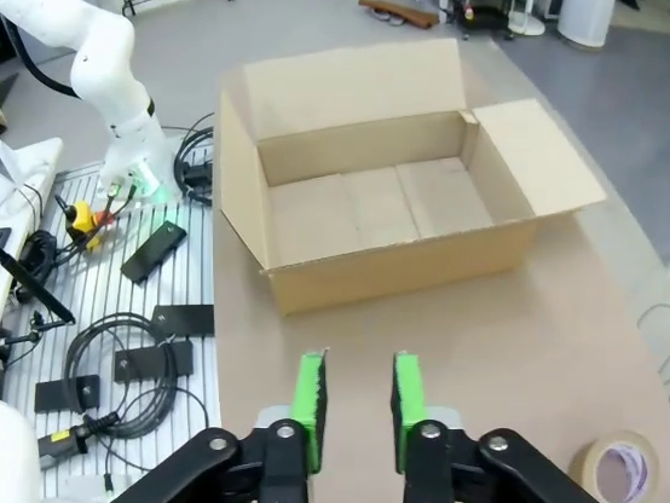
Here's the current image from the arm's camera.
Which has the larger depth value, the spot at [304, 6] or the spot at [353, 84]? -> The spot at [304, 6] is the farther one.
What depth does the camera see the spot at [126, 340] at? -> About 0.734 metres from the camera.
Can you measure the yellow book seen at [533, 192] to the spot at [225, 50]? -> There isn't a yellow book in this view.
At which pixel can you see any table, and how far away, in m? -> [456, 318], 0.569 metres
